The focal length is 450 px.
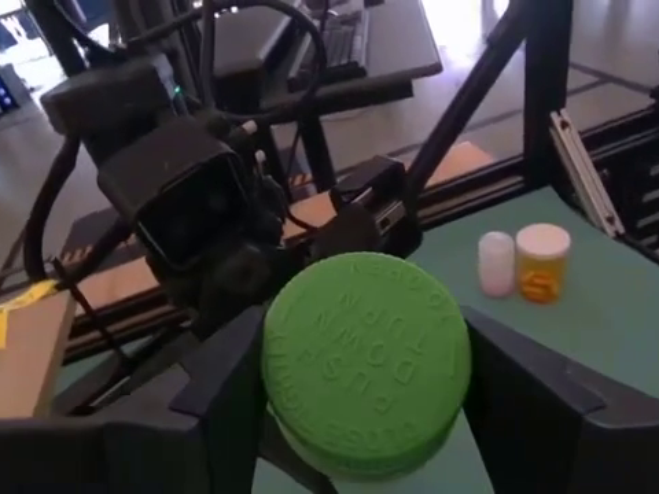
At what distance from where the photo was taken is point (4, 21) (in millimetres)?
4462

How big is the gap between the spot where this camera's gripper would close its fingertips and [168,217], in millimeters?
104

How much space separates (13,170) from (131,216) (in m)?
4.636

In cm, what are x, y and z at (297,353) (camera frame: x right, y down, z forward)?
(-0.7, 2.1, 8.9)

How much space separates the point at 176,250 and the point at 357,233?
0.078m

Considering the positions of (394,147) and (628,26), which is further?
(628,26)

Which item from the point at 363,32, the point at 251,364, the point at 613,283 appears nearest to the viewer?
the point at 251,364

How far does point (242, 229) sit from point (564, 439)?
15.9cm

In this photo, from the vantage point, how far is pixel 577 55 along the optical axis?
296.0 cm

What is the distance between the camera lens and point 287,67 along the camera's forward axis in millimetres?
944

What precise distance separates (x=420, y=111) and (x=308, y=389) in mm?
3020

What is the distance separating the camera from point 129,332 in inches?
20.35

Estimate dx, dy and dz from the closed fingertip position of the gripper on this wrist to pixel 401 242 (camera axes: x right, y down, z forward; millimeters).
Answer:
(30, -23, 127)

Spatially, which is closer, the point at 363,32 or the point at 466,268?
the point at 466,268

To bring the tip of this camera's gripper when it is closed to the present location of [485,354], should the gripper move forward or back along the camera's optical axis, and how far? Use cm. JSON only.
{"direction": "back", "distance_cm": 2.4}

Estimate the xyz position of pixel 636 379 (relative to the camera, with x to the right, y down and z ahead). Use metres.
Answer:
(0.243, 0.105, 0.353)

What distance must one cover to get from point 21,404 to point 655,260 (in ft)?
1.811

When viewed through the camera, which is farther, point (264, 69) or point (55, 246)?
point (55, 246)

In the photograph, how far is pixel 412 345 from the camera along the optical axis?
3.49 inches

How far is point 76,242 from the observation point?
8.649 feet

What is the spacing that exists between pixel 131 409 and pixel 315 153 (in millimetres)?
840

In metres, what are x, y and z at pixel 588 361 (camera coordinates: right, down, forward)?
(0.217, 0.096, 0.374)

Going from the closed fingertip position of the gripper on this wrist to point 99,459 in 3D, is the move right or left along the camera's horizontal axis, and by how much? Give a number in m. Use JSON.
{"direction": "left", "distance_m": 0.028}

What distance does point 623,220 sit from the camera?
62.3 centimetres

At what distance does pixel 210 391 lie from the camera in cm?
6.5

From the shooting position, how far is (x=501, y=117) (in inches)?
101.48

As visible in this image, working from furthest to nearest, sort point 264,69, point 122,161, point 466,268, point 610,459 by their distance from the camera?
point 264,69 → point 466,268 → point 122,161 → point 610,459
